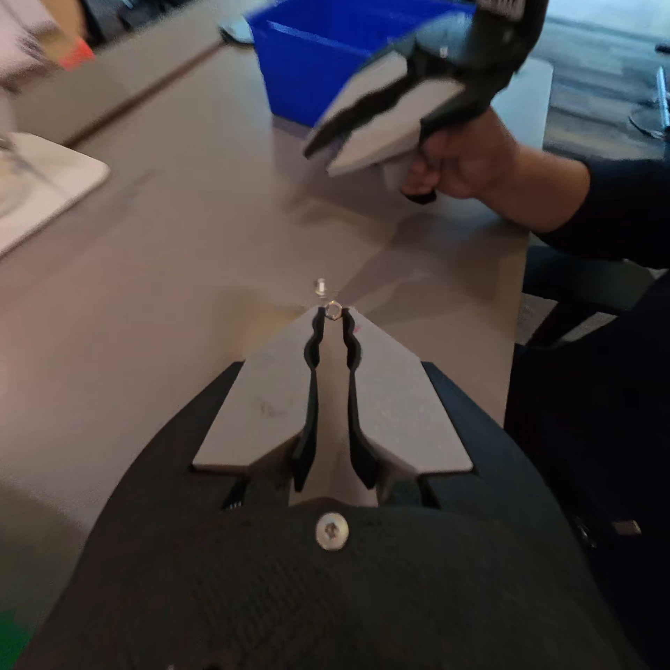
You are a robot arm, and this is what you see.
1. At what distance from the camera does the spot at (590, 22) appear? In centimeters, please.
268.7 cm
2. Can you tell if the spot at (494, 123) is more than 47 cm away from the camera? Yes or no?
No
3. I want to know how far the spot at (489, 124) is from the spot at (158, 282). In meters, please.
0.324 m
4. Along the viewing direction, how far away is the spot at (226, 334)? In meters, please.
0.261 m
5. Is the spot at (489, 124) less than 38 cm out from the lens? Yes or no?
Yes
